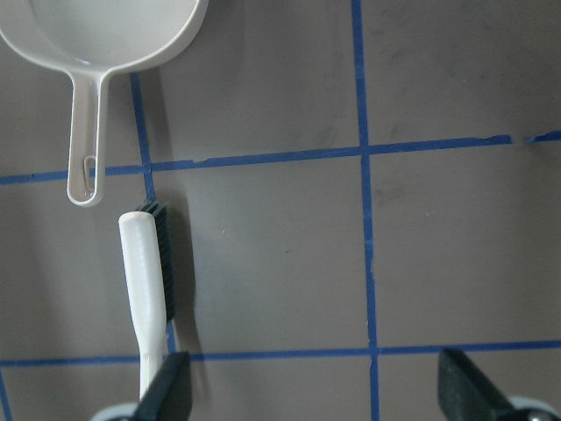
what is distance of the surface at (111,291) to the camera
No need to be exact. Say it as you would aloud. -> four hundred ninety-one millimetres
From the camera, how far is the surface at (373,34)? No need to be exact. Say it as you would aloud. -> four hundred eighteen millimetres
How far is the surface at (540,82) away from the surface at (422,126)? No need to be exact. Say it as you would aloud. -> one hundred twenty-five millimetres
How far from the camera would you say the surface at (323,217) is? No need to be exact. Say it as you would aloud. -> four hundred fifty-six millimetres
What is the direct line distance between the surface at (392,99) and the surface at (323,217)? No need to be exact. Say it as you would aloud. -> one hundred forty-seven millimetres
Quick one: depth of the surface at (422,126)? No need to be exact. Say it as you would aloud. -> four hundred thirty-one millimetres
